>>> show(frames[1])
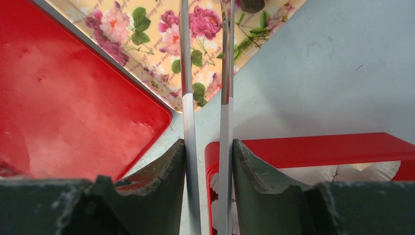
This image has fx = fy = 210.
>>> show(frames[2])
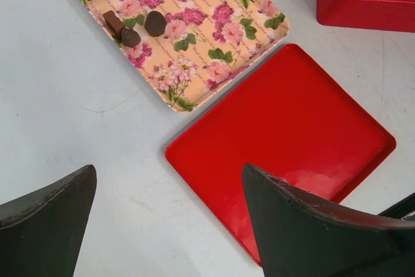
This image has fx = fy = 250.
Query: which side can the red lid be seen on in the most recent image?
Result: Right
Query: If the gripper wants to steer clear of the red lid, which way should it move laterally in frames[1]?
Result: Right
